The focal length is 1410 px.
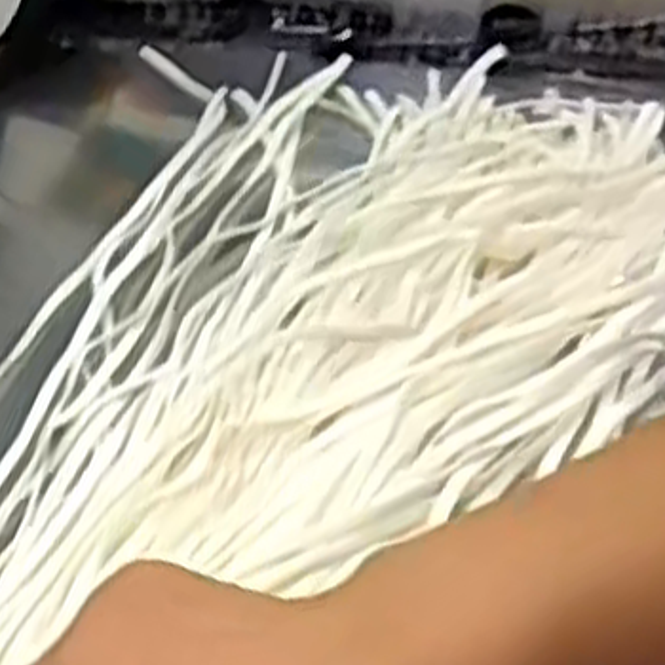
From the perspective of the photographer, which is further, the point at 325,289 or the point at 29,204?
the point at 29,204

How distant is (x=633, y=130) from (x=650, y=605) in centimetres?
36.4

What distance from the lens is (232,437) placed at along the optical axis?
526 mm

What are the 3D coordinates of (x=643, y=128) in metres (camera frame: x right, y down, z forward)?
(0.149, -0.098, 0.680)

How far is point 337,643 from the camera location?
0.372 metres

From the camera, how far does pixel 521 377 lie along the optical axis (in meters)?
0.548

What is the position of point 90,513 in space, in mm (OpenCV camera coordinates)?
(-88, 65, 515)

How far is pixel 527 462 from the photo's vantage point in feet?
1.735

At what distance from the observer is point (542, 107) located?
0.703 metres

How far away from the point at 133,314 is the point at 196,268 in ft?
0.123

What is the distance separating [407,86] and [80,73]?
21.4 centimetres

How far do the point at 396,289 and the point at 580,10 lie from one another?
294 millimetres

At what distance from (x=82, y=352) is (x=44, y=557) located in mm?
114

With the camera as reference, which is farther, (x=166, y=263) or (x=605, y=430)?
(x=166, y=263)

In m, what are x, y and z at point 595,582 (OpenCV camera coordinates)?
(0.065, 0.062, 0.361)

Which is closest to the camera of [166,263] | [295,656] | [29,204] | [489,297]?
[295,656]

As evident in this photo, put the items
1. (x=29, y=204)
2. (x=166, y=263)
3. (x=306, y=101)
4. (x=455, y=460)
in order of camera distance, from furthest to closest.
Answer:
(x=29, y=204) → (x=306, y=101) → (x=166, y=263) → (x=455, y=460)

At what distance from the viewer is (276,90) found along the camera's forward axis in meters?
0.734

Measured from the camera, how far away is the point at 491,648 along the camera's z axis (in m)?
0.366

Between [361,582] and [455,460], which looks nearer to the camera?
[361,582]

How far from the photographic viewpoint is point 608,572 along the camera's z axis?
36.0 centimetres

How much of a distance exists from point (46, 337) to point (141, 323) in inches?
1.65

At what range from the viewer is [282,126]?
2.371ft
